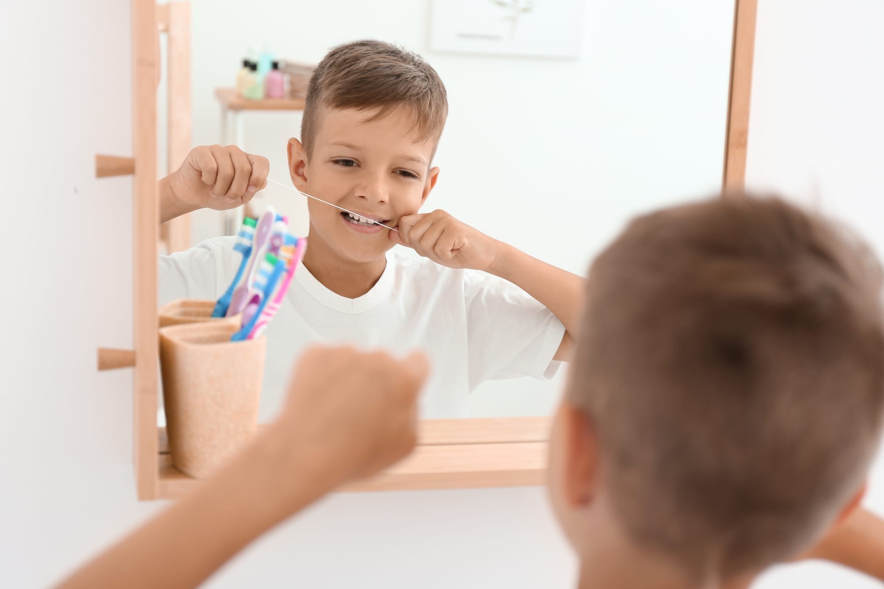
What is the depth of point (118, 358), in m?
0.644
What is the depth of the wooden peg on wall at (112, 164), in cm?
62.3
